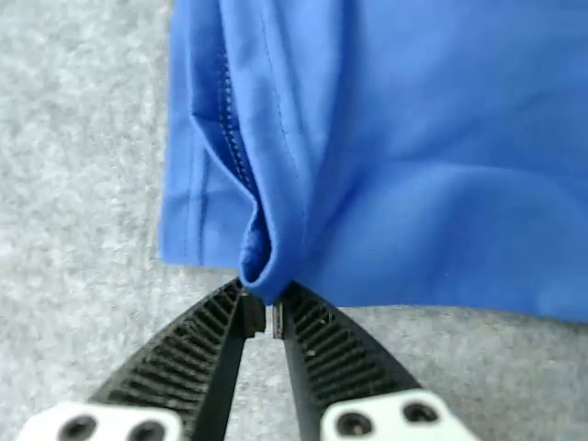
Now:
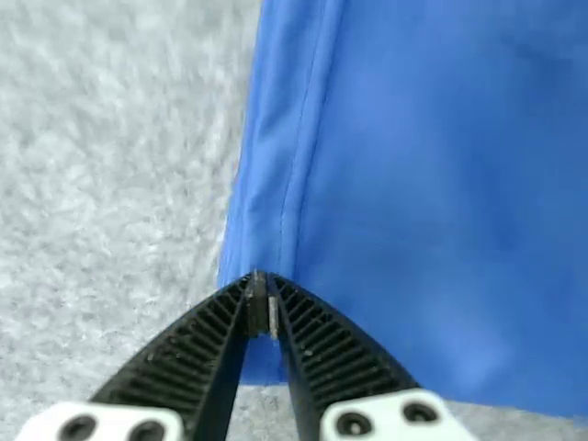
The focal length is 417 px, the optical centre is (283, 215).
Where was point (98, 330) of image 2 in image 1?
[81, 282]
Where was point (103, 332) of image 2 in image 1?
[84, 283]
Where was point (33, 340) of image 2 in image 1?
[31, 300]
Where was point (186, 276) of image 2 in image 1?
[142, 220]
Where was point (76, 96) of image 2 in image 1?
[48, 91]
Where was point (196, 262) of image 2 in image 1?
[149, 208]
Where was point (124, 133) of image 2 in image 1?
[83, 112]
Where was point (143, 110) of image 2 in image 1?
[95, 93]
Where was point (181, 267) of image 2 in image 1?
[138, 215]
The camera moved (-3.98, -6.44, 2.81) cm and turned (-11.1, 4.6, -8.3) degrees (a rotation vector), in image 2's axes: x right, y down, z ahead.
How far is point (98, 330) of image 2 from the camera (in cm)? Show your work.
Same point in image 1: (81, 282)
Lens distortion: small
Without the rotation = (81, 282) rotated by (11.1, -4.6, 8.3) degrees = (37, 169)
Shift in y = 169 - 330 = -161 px
Pixels from centre = 169 - 215 = -46 px
Depth = (focal length * move down - pixels from centre * move ahead) / shift = (417 * (-6.44) - (-46) * 2.81) / (-161) = (-2685.48 - (-129.26)) / (-161) = -2556.22 / (-161) = 15.9 cm
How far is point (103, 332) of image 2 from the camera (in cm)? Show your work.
Same point in image 1: (84, 283)
Lens distortion: small
Without the rotation = (84, 283) rotated by (11.1, -4.6, 8.3) degrees = (40, 170)
Shift in y = 170 - 332 = -162 px
Pixels from centre = 170 - 215 = -45 px
Depth = (focal length * move down - pixels from centre * move ahead) / shift = (417 * (-6.44) - (-45) * 2.81) / (-162) = (-2685.48 - (-126.45)) / (-162) = -2559.03 / (-162) = 15.8 cm
